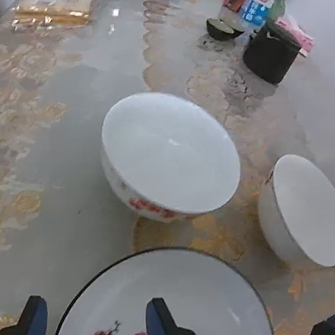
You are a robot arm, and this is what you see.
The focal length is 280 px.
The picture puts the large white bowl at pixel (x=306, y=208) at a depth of 31.0 centimetres.
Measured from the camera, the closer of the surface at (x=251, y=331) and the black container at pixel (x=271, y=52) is the surface at (x=251, y=331).
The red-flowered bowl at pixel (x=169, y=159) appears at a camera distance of 28.3 centimetres.
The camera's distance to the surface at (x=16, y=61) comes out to 33.2 centimetres.
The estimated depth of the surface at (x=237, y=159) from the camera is 25.7 centimetres.
